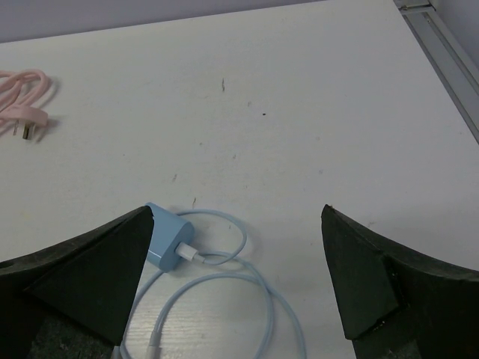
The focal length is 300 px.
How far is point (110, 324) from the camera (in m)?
0.106
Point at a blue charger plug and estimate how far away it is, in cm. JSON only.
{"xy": [172, 229], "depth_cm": 22.6}
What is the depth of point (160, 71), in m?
0.386
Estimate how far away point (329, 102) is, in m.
0.320
